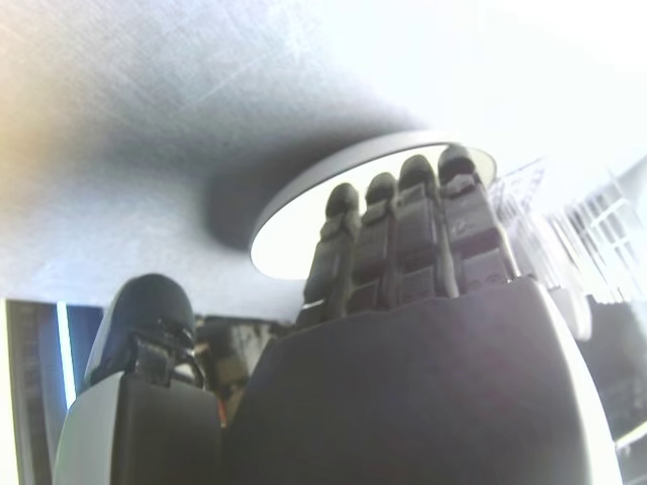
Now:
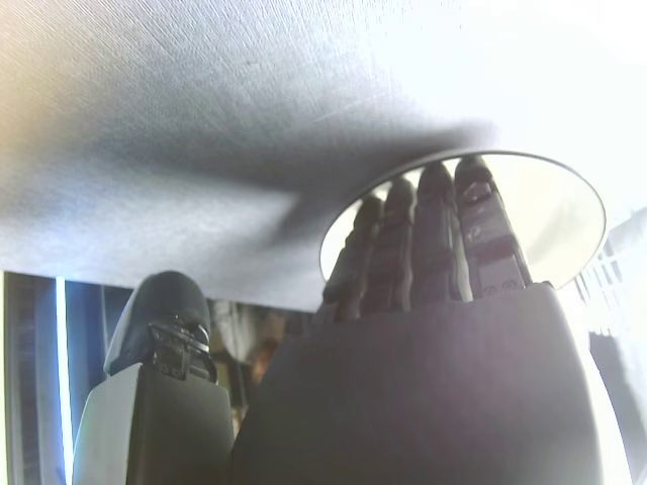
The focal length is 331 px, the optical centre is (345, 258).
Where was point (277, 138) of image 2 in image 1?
[168, 115]
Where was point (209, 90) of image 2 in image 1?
[77, 71]
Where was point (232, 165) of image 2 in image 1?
[134, 150]
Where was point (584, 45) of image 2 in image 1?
out of view
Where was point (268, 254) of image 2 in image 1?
[219, 249]
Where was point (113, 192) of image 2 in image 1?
[29, 197]
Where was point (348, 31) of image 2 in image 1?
out of view
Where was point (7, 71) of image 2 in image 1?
out of view
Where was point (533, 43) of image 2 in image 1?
out of view
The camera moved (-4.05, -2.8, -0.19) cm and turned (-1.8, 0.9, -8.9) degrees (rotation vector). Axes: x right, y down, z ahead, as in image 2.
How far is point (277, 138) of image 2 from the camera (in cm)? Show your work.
Match in image 1: (168, 115)
Lens distortion: small
With the camera's turn undone = (168, 115) rotated by (1.8, -0.9, 8.9) degrees = (184, 74)
Parallax in x = 184 − 277 = -93 px
Pixels from centre = 184 − 345 = -161 px
Depth = (focal length × move right − pixels from centre × move ahead) / parallax = (331 × (-4.05) − (-161) × (-0.19)) / (-93) = (-1340.55 − 30.59) / (-93) = -1371.14 / (-93) = 14.7 cm
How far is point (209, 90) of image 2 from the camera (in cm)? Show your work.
Match in image 1: (77, 71)
Lens distortion: small
With the camera's turn undone = (77, 71) rotated by (1.8, -0.9, 8.9) degrees = (97, 13)
Parallax in x = 97 − 209 = -112 px
Pixels from centre = 97 − 345 = -248 px
Depth = (focal length × move right − pixels from centre × move ahead) / parallax = (331 × (-4.05) − (-248) × (-0.19)) / (-112) = (-1340.55 − 47.12) / (-112) = -1387.67 / (-112) = 12.4 cm
